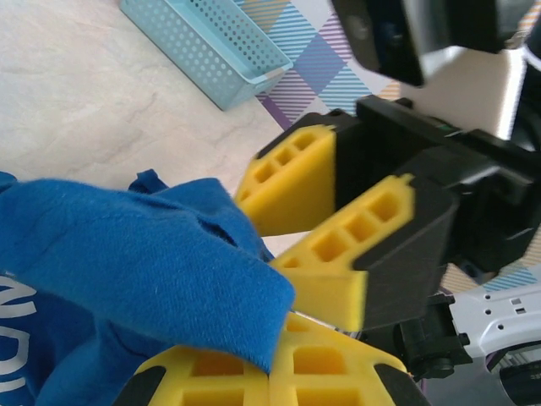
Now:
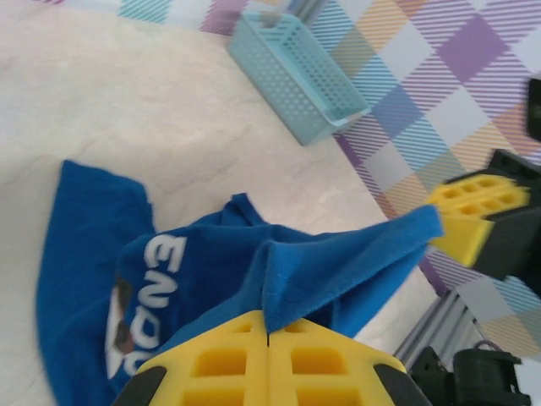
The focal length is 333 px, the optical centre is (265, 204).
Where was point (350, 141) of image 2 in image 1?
[276, 102]
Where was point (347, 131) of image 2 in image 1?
[272, 91]
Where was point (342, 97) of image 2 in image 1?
[261, 54]
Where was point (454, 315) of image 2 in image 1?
hidden
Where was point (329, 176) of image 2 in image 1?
[255, 141]
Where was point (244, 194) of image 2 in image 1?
[152, 171]
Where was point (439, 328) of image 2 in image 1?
hidden
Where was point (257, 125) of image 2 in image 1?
[165, 92]
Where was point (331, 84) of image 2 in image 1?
[248, 41]
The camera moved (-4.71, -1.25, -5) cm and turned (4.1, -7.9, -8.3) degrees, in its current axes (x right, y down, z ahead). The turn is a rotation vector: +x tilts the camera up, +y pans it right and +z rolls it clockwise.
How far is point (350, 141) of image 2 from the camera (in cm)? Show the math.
In image 1: (276, 102)
Lens distortion: small
With the camera's turn undone = (276, 102) rotated by (-4.1, 7.9, 8.3) degrees = (335, 132)
Disparity in x = 335 - 350 = -15 px
Pixels from centre = 335 - 265 = 70 px
Depth = (focal length * move right - pixels from centre * move ahead) / disparity = (333 * (-4.71) - 70 * (-5)) / (-15) = (-1568.43 - (-350)) / (-15) = -1218.43 / (-15) = 81.2 cm
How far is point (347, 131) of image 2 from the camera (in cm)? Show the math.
In image 1: (272, 91)
Lens distortion: small
With the camera's turn undone = (272, 91) rotated by (-4.1, 7.9, 8.3) degrees = (332, 121)
Disparity in x = 332 - 347 = -15 px
Pixels from centre = 332 - 265 = 67 px
Depth = (focal length * move right - pixels from centre * move ahead) / disparity = (333 * (-4.71) - 67 * (-5)) / (-15) = (-1568.43 - (-335)) / (-15) = -1233.43 / (-15) = 82.2 cm
